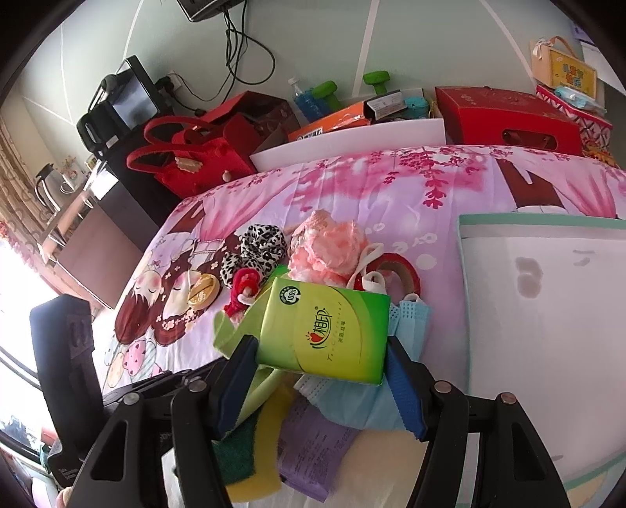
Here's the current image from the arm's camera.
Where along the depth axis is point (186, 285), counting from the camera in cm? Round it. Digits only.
32
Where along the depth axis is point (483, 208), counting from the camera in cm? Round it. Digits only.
22
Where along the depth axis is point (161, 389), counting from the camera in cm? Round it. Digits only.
14
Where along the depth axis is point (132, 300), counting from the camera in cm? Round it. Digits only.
34
